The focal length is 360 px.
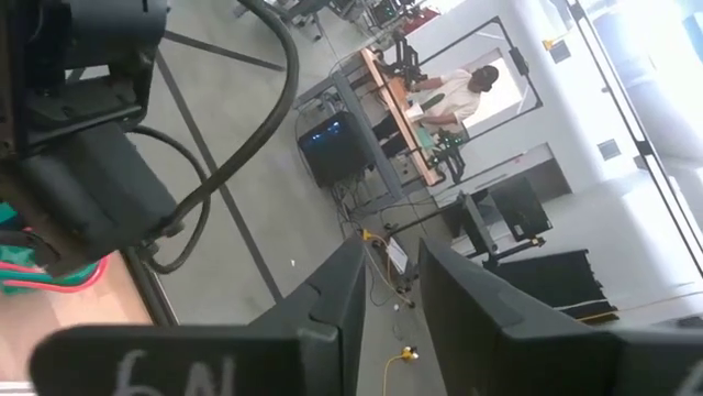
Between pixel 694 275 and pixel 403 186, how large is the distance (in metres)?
3.080

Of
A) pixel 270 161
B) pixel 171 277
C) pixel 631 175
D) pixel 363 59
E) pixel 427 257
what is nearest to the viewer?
pixel 427 257

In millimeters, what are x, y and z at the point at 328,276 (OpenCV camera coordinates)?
(-5, 17, 77)

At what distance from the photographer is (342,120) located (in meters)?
2.982

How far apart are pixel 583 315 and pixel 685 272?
1.023 meters

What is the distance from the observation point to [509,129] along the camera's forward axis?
3.644 m

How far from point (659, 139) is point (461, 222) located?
2.050 meters

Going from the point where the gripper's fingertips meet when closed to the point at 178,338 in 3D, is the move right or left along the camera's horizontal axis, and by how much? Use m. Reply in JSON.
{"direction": "left", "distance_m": 0.027}

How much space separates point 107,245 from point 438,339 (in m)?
0.162

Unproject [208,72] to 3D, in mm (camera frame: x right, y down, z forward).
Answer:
(-985, -862, 2444)

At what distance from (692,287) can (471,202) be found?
245.3 cm

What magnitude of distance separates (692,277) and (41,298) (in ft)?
16.132

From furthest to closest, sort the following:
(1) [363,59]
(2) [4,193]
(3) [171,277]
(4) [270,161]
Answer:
(1) [363,59], (4) [270,161], (3) [171,277], (2) [4,193]

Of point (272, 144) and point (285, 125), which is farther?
point (285, 125)

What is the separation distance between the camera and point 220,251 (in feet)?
6.072

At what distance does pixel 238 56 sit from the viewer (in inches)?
114.77

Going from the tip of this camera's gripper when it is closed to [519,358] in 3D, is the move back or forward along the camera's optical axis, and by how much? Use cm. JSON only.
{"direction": "back", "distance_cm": 5.8}

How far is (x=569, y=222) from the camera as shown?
373.4cm

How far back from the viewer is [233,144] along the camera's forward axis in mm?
2347

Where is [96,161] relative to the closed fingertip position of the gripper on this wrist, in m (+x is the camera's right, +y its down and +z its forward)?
(-0.132, -0.035, 0.058)

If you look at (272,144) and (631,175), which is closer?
(272,144)

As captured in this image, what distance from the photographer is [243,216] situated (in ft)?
6.993

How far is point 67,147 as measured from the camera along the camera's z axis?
0.164 metres

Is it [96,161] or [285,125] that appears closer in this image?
[96,161]

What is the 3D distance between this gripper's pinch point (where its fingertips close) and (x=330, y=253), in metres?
2.748

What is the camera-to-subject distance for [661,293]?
361.4cm

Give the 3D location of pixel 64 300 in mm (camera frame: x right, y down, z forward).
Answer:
(-347, 126, 425)
